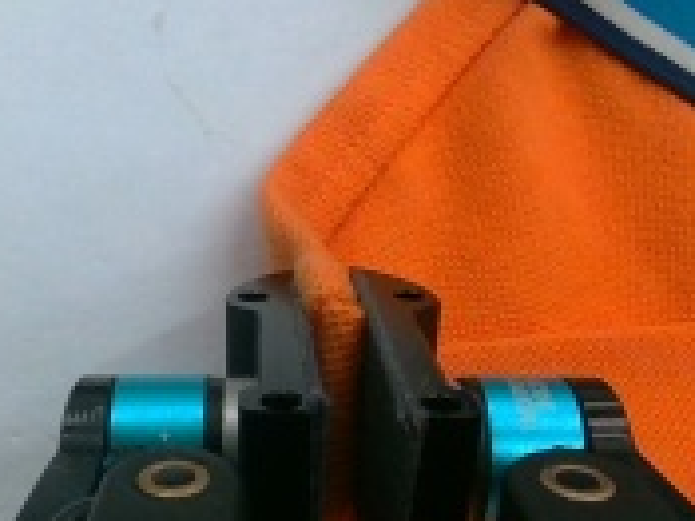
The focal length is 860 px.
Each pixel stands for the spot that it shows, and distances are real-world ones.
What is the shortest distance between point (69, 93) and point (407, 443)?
3.20 inches

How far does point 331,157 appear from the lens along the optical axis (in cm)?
12.1

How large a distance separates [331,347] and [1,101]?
0.219 feet

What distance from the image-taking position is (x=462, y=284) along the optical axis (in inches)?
4.52

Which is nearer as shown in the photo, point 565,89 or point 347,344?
point 347,344

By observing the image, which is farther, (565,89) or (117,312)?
(565,89)

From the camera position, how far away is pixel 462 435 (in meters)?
0.08

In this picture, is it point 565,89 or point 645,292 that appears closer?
point 645,292

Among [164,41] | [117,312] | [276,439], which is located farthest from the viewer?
[164,41]

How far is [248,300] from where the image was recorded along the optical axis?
94 mm

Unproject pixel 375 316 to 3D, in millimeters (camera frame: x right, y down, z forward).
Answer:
(3, 6, 92)

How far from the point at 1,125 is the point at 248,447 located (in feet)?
0.23

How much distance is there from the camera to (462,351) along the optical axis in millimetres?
107

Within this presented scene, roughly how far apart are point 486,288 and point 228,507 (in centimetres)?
5.9

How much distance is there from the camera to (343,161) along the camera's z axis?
12.1 cm

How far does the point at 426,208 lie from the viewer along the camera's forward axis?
0.12 metres

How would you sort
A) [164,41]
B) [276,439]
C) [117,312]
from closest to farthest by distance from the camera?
[276,439] < [117,312] < [164,41]

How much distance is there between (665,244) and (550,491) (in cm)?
6.8

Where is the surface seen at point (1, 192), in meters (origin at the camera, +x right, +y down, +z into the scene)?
(-0.048, -0.009, 0.116)

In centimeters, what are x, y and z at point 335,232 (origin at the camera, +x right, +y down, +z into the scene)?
(-0.2, -0.3, 11.4)

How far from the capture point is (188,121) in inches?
5.17

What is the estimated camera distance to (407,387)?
80mm

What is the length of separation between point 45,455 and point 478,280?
0.06 metres
